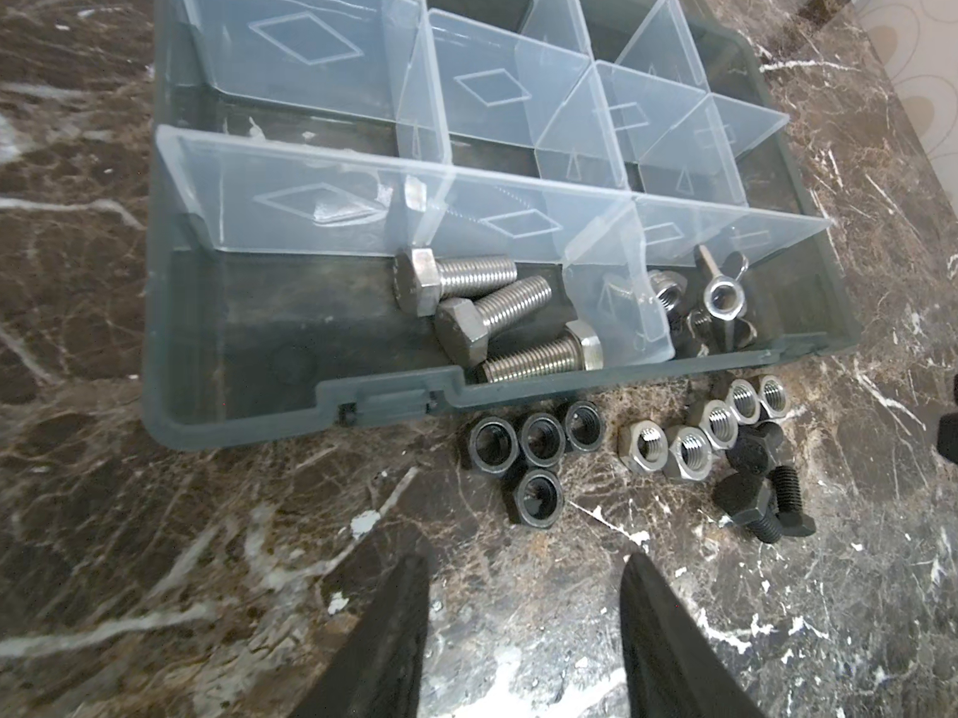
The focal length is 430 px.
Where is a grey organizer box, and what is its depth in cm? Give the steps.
Position in the image: (286, 348)
Endpoints: (151, 204), (748, 204)
Apparent size = 748 − 151 = 597 px
True size ≈ 22.4 cm
Distance = focal length × true size ÷ apparent size = 430 × 22.4 ÷ 597 = 16.1 cm
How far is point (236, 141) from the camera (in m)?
0.107
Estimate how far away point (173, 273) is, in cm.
10.5
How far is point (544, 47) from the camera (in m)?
0.171
